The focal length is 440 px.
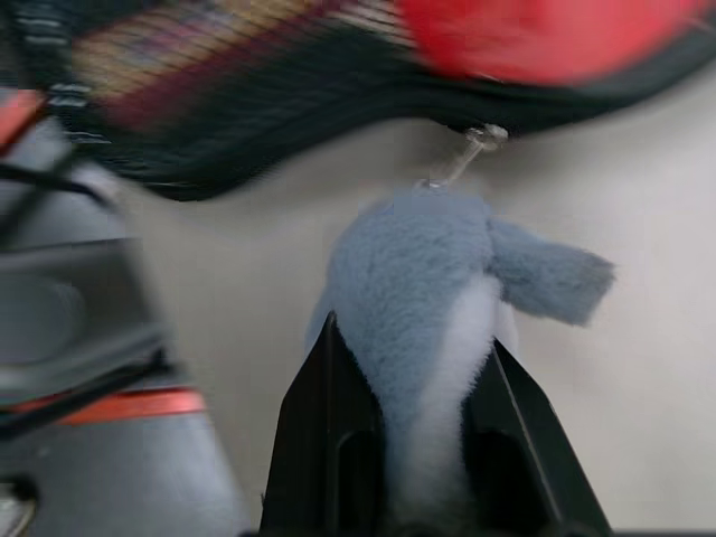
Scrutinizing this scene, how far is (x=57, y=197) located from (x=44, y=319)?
32.29 inches

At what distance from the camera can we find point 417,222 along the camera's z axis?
0.073 meters

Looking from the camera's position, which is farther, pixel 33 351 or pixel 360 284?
pixel 33 351

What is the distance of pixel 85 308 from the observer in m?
0.320

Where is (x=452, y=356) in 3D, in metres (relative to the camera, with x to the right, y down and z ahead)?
(0.014, 0.012, 0.063)

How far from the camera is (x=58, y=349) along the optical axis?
0.307 meters

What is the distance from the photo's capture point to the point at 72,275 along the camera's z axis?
32.0 cm

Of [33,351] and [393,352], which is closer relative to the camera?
[393,352]

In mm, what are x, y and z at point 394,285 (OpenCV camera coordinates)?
(6, 3, 67)

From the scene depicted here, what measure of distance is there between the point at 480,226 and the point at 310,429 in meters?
0.041

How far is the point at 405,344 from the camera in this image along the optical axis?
0.064 metres

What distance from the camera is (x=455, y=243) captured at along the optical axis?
0.227ft

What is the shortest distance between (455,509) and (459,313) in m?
0.027

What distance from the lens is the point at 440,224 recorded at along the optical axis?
0.235ft

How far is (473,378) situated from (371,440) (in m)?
0.017

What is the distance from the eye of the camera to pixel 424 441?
0.060 metres

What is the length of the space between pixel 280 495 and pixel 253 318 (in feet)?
0.361

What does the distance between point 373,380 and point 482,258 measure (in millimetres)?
26

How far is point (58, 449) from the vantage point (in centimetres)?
90.5

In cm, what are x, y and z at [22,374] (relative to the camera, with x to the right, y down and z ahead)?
(-22.3, 7.2, 29.5)

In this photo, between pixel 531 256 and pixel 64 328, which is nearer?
pixel 531 256
